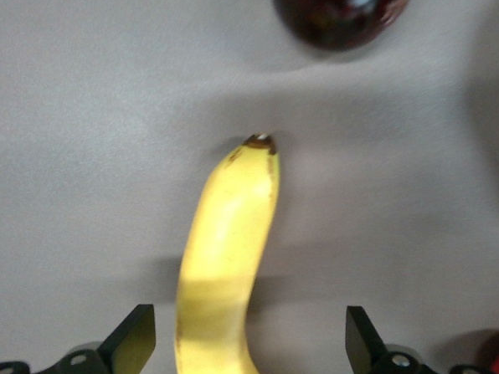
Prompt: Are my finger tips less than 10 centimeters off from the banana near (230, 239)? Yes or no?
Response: yes

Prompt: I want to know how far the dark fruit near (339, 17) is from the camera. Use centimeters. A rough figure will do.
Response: roughly 12 centimeters

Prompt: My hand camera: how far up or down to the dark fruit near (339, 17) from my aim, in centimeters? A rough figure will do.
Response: up: 13 centimeters

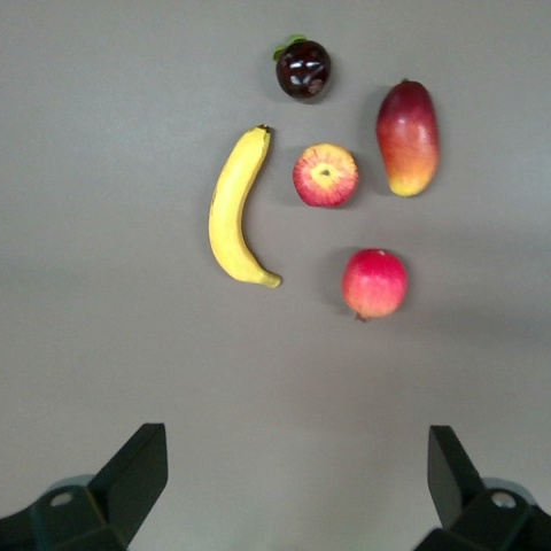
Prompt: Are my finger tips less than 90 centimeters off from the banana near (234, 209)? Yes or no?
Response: yes

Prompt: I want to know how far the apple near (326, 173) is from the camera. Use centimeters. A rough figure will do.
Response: roughly 48 centimeters

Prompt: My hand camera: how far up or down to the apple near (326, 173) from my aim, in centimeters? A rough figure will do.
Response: up: 15 centimeters

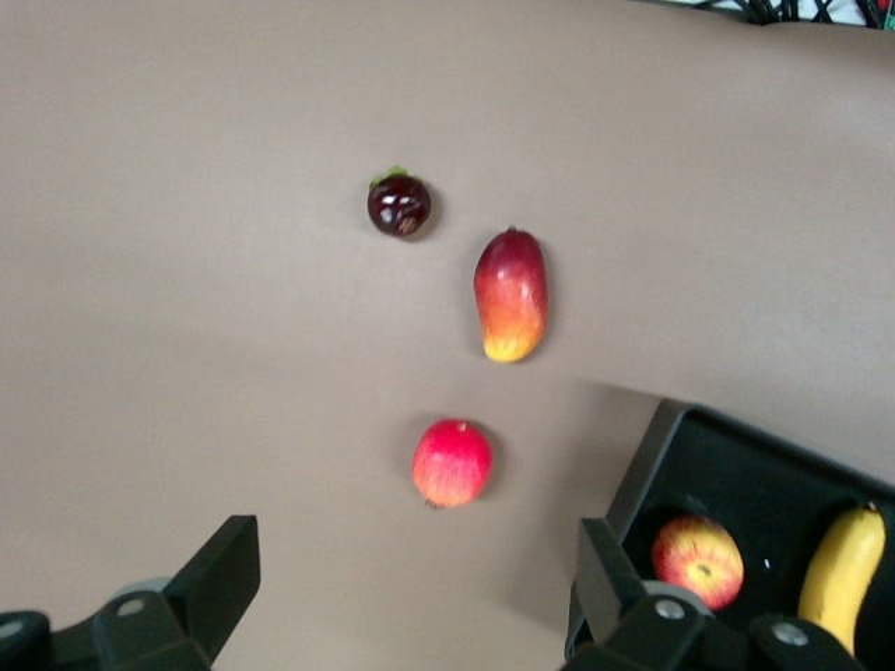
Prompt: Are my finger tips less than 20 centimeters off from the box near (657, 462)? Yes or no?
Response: no

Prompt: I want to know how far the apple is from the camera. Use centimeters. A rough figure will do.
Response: roughly 46 centimeters

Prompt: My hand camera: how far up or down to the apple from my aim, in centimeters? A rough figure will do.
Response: down: 15 centimeters

